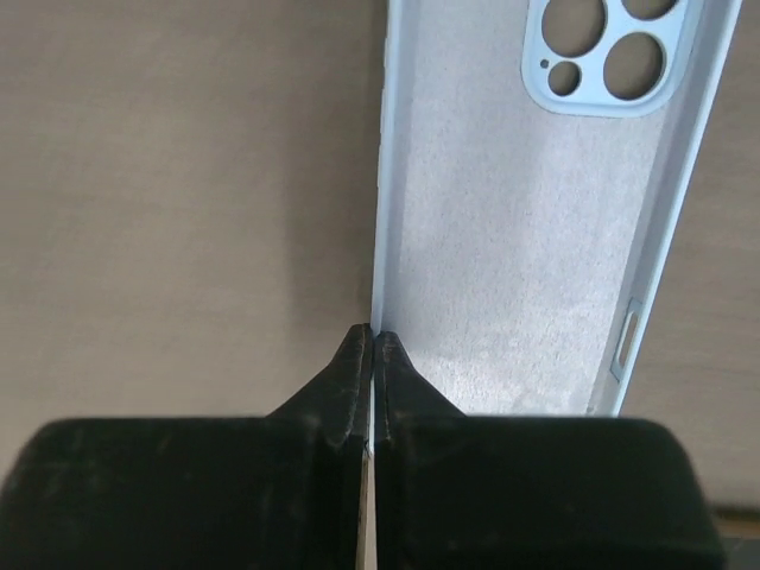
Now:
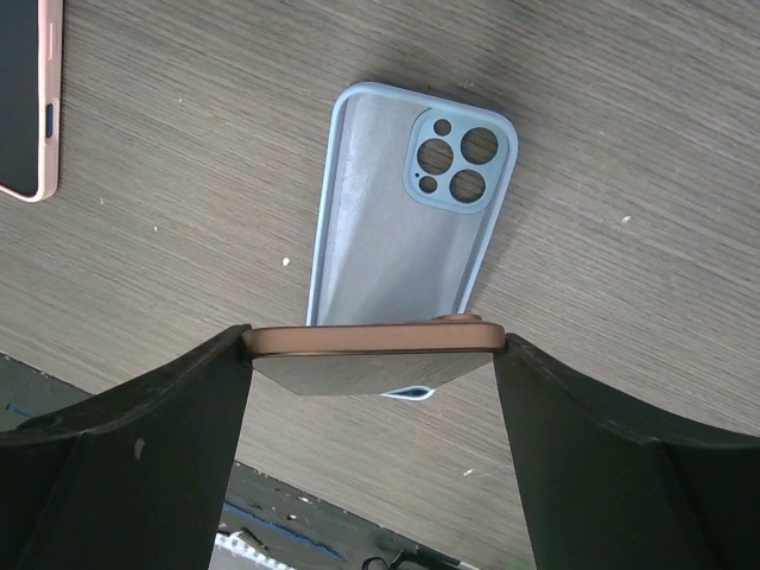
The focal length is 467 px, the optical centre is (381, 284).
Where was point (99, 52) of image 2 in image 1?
out of view
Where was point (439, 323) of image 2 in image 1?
moved
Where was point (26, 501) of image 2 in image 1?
on the gripper
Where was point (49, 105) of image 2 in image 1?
out of view
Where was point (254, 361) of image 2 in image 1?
on the gripper
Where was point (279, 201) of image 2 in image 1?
hidden
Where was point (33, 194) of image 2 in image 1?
out of view
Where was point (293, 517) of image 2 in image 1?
out of view
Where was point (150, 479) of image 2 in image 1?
on the gripper
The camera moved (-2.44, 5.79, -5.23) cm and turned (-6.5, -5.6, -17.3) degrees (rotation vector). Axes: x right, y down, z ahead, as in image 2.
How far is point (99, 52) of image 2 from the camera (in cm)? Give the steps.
Same point in image 1: out of view, so can't triangulate
Depth ≈ 22.3 cm
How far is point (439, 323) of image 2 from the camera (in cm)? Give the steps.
Same point in image 1: it moved, so can't triangulate
Depth ≈ 12.8 cm
